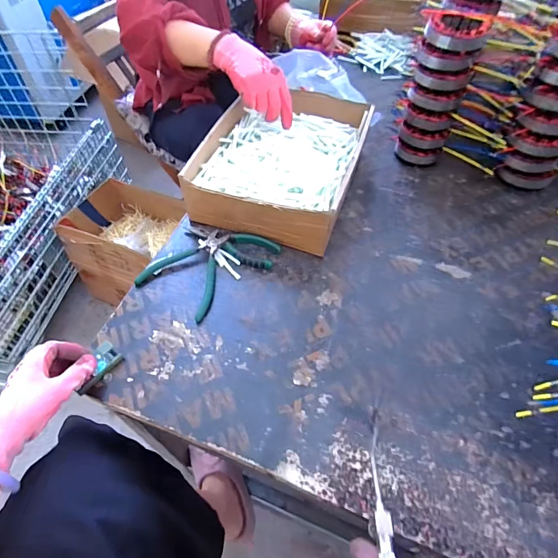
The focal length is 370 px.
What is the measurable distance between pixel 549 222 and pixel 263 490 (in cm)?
70.0

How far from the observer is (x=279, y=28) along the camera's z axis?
95.2cm

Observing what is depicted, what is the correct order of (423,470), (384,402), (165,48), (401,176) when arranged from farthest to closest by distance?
1. (401,176)
2. (165,48)
3. (384,402)
4. (423,470)

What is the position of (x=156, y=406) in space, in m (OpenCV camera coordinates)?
(-0.147, 0.152, 0.419)

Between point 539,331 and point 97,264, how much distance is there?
1004 mm

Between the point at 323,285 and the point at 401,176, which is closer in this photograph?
the point at 323,285

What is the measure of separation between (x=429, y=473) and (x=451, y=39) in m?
0.583

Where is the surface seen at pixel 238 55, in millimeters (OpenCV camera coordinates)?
(-69, -360, 598)

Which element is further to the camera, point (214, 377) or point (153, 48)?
point (153, 48)

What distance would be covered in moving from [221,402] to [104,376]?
5.96 inches

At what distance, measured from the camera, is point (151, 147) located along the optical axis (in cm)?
103.9

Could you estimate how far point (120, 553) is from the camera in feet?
1.162

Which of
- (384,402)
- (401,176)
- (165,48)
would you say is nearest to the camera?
(384,402)

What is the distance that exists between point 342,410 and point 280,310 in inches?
6.03

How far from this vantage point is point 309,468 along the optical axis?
1.282ft

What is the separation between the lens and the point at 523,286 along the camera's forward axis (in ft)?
1.850

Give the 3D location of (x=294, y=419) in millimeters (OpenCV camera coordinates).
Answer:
(16, 163, 422)

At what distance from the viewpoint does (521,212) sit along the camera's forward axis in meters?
0.656

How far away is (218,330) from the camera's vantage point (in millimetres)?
487

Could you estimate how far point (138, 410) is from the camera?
1.363 ft

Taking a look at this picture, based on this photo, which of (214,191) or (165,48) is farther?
(165,48)

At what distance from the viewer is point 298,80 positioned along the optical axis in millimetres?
703

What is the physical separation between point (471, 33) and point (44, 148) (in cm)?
133.8
